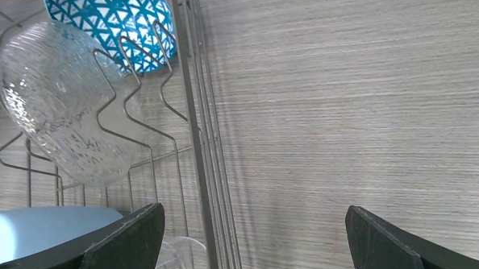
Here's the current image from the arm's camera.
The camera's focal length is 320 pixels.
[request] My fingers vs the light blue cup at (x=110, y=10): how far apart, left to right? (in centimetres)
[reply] left by 14.3 centimetres
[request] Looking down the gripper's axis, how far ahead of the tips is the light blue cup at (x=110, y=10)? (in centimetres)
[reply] 23.5 centimetres
